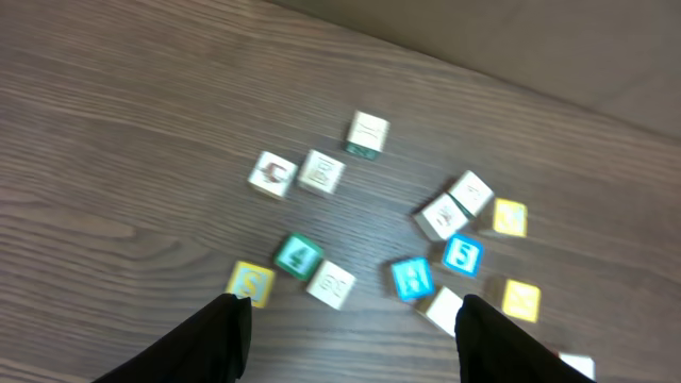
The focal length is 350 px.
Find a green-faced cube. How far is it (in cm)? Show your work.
Pixel: (299, 256)
Endpoints: (283, 245), (315, 267)
Size in the image = sqrt((315 - 283)^2 + (267 - 245)^2) = 39 px
Actual size ≈ 3.1 cm
Depth = focal length * actual size / size in the image = 350 * 3.1 / 39 = 27.8 cm
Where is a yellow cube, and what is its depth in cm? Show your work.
Pixel: (524, 294)
Endpoints: (518, 317), (525, 283)
Size in the image = sqrt((525 - 518)^2 + (317 - 283)^2) = 35 px
Actual size ≈ 2.9 cm
Depth = focal length * actual size / size in the image = 350 * 2.9 / 35 = 29.0 cm
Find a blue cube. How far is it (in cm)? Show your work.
Pixel: (412, 276)
Endpoints: (408, 260), (417, 297)
Size in the image = sqrt((417 - 408)^2 + (297 - 260)^2) = 38 px
Actual size ≈ 3.2 cm
Depth = focal length * actual size / size in the image = 350 * 3.2 / 38 = 29.5 cm
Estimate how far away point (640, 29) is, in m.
0.274
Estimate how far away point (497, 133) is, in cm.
36.4
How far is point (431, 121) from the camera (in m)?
0.357
